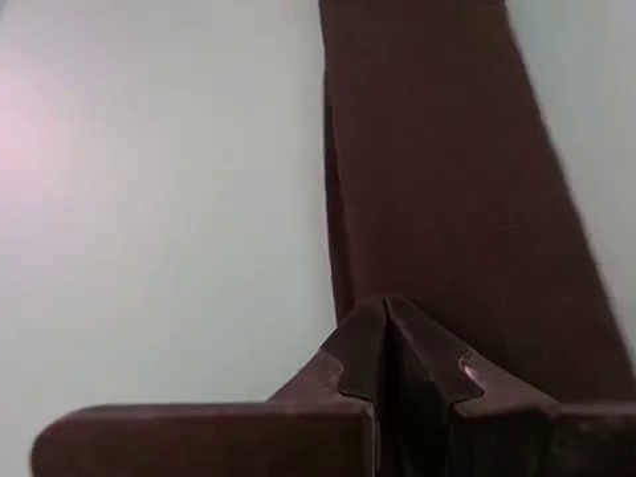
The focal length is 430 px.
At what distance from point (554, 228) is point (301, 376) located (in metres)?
0.112

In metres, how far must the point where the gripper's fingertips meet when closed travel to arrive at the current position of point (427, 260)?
0.040

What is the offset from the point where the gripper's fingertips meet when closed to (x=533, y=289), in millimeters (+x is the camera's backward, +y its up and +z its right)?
(-21, 4, 51)

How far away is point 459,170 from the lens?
0.155 m

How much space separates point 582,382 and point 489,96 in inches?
4.38

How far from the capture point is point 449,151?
16.0 centimetres

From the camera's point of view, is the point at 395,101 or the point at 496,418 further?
the point at 395,101

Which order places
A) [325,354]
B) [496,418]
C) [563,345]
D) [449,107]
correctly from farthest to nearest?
1. [449,107]
2. [563,345]
3. [325,354]
4. [496,418]

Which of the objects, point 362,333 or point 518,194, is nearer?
point 362,333

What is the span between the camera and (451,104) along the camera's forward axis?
0.557ft

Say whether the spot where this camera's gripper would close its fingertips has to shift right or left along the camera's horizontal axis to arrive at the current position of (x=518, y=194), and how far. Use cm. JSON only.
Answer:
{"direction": "right", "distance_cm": 5.4}

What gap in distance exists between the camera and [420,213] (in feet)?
0.492

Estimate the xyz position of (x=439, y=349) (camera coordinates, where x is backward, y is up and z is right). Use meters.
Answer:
(-0.074, -0.019, 0.021)

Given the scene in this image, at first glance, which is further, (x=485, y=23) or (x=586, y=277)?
(x=485, y=23)

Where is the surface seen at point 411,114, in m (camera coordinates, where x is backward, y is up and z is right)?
(-0.172, 0.050, 0.038)

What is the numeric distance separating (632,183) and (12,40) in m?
0.397

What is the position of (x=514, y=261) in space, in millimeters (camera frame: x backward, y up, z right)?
(-135, -7, 64)

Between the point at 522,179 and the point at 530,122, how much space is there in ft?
0.091

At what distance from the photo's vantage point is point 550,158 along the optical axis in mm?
152

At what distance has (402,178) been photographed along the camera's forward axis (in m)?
0.159

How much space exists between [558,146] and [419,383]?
0.388 ft

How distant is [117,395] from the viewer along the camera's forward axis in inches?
6.45

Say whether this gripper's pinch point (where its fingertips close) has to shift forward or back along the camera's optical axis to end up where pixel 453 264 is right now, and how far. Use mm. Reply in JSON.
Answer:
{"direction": "forward", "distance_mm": 29}

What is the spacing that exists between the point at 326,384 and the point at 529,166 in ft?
0.412

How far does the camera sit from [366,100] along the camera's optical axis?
18.1 cm

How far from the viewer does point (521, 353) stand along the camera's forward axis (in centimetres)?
12.2

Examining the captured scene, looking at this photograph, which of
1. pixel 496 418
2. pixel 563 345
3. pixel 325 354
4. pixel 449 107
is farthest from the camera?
pixel 449 107
